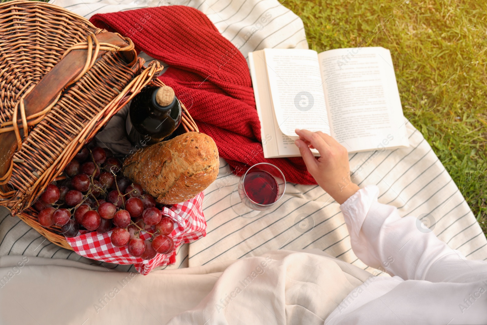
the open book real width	8.9 inches
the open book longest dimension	12.6 inches
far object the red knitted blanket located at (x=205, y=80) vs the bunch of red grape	the red knitted blanket
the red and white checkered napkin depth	24.3 inches
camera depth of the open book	35.1 inches
